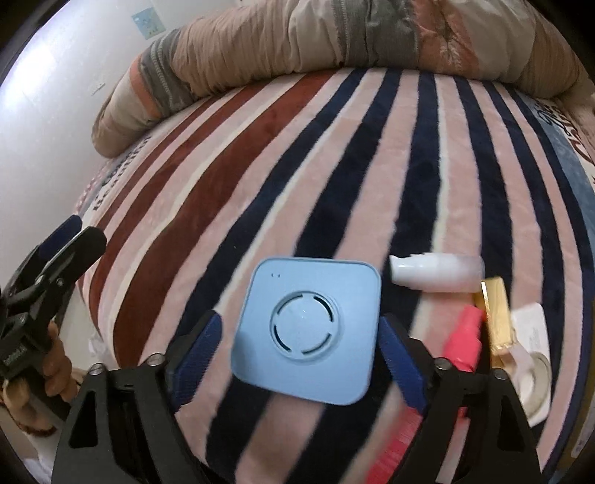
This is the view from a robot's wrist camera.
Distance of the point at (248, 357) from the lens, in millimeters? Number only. 117
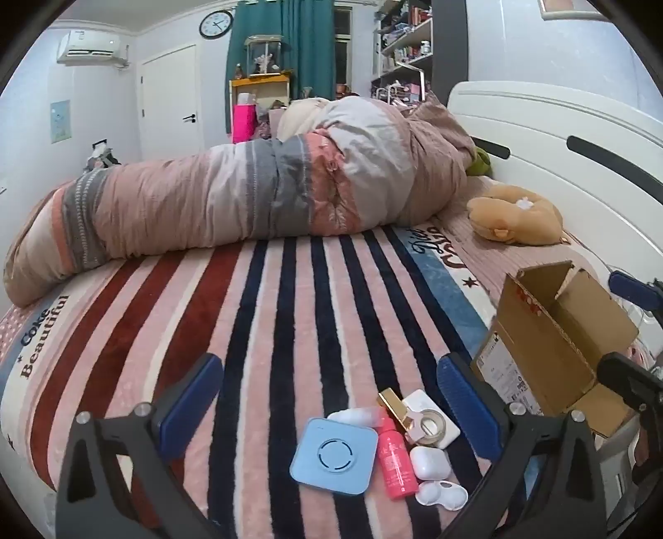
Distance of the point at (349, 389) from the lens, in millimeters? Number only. 306
